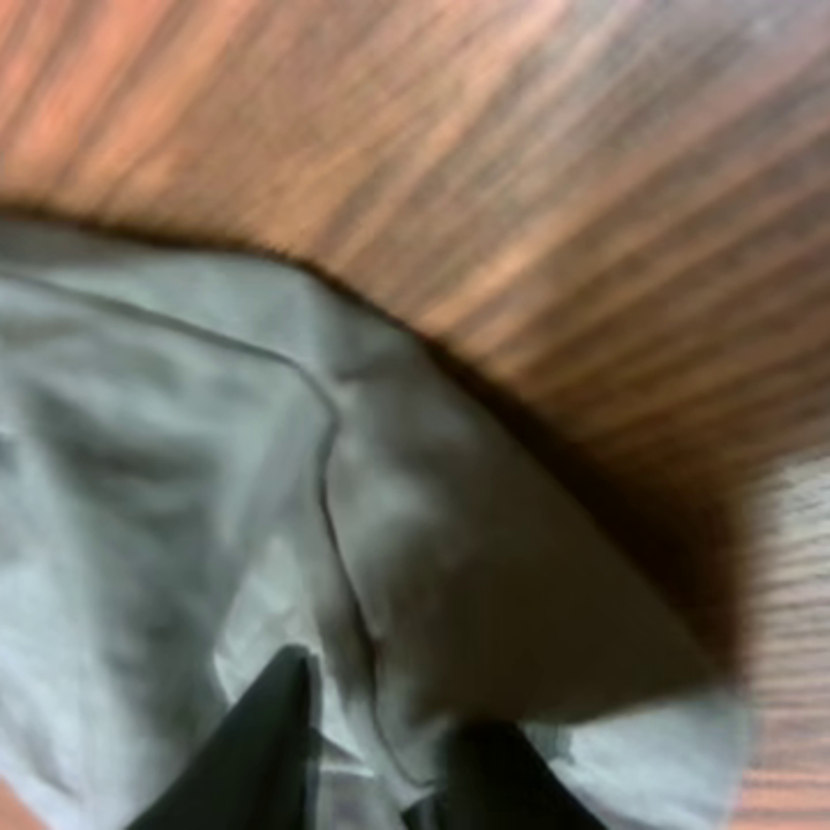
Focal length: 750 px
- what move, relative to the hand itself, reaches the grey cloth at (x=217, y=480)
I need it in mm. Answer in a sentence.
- To touch the grey cloth at (x=217, y=480), the robot must shift its gripper 24 millimetres to the left, 10 millimetres up and 34 millimetres forward.
